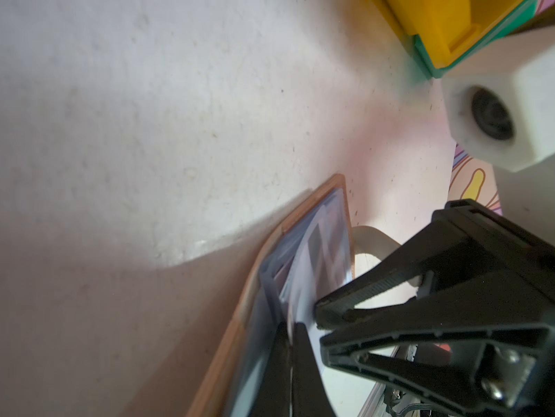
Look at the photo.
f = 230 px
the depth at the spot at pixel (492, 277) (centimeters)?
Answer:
The spot at pixel (492, 277) appears at a camera distance of 8.9 centimeters.
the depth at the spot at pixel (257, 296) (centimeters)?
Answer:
The spot at pixel (257, 296) appears at a camera distance of 9.4 centimeters.
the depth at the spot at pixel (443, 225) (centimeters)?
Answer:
The spot at pixel (443, 225) appears at a camera distance of 11.6 centimeters.
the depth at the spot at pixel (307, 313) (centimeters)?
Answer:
The spot at pixel (307, 313) appears at a camera distance of 11.4 centimeters.
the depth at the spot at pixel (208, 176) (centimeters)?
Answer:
The spot at pixel (208, 176) appears at a camera distance of 7.0 centimeters.
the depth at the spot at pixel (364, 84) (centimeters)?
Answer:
The spot at pixel (364, 84) appears at a camera distance of 13.5 centimeters.
